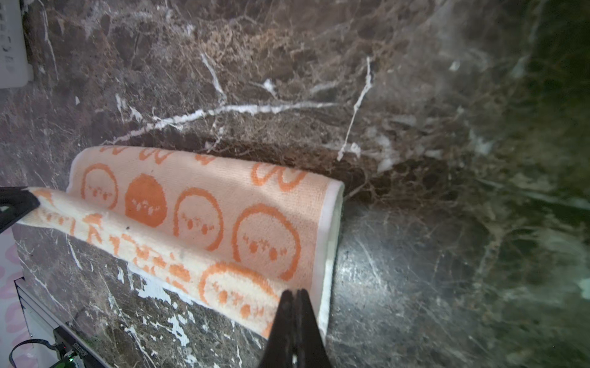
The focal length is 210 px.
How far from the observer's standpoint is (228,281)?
0.132 meters

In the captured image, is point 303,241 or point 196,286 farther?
point 196,286

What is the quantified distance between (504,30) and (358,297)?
0.153 meters

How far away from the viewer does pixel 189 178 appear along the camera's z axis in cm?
15.6

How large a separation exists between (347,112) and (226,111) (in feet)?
0.301

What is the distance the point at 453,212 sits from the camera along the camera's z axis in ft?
0.364

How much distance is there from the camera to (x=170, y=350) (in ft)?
0.866

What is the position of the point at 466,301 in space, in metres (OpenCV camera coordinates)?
(0.097, 0.062, 0.116)

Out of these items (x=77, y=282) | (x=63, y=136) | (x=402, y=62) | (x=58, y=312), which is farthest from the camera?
(x=58, y=312)

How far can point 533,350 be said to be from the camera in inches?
4.24

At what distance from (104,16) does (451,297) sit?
0.354 metres

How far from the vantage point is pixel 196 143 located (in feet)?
0.584

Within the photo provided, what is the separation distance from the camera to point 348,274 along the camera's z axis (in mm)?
143

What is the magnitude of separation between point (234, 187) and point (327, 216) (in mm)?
65

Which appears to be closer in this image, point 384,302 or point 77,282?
point 384,302

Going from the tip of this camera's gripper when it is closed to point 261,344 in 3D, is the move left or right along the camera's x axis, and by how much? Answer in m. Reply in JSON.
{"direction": "left", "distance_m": 0.029}

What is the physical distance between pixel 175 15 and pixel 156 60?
0.040 metres

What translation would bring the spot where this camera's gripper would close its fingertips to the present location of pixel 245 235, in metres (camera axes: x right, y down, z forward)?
(-0.031, -0.019, 0.043)

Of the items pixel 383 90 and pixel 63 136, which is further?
pixel 63 136

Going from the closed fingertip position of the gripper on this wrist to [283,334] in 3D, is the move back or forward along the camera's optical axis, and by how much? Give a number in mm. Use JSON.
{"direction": "back", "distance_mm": 27}

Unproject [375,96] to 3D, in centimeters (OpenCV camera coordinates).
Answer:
(4.6, -4.6, 11.6)

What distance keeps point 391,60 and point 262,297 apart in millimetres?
144

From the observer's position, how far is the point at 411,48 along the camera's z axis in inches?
4.14

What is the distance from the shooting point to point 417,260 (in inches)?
4.83

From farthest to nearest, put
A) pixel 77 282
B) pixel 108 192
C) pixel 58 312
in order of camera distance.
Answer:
pixel 58 312 → pixel 77 282 → pixel 108 192

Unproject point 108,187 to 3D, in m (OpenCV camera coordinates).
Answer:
(-0.171, 0.002, 0.191)

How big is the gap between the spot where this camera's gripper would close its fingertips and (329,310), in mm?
76
